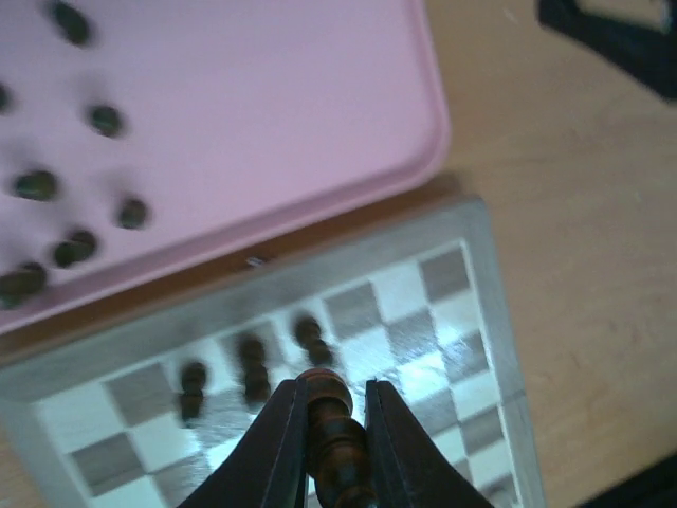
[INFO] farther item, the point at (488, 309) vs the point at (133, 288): point at (488, 309)
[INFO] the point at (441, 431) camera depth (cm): 27.2
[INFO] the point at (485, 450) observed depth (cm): 28.5
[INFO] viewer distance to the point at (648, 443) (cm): 36.7
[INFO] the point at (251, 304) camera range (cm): 22.4
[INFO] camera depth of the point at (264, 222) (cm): 23.4
